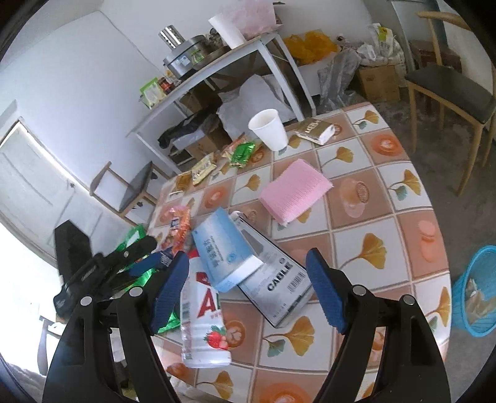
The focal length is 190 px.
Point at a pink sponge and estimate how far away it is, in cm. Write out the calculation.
Position in the image: (294, 192)
Opposite edges: (269, 213), (317, 170)
Apparent size = sqrt((317 - 269)^2 + (213 - 170)^2) = 64 px
Actual size: about 10.8 cm
Distance from the camera = focal length * actual size / apparent size = 190 * 10.8 / 64 = 32.1 cm
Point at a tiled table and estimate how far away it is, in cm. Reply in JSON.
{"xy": [387, 217], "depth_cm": 21.2}
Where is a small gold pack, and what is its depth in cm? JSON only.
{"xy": [313, 127], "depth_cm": 37.4}
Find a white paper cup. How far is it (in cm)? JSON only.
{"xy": [270, 127], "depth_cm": 38.1}
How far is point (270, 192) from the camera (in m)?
0.333
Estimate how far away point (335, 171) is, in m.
0.313
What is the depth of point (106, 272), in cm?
14.7
